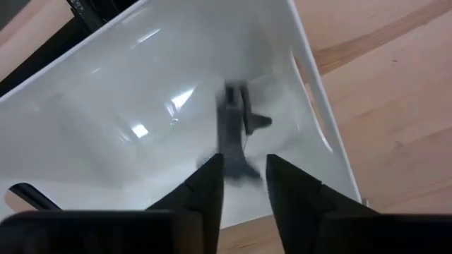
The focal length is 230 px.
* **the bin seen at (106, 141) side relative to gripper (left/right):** left
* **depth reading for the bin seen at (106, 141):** 8 inches
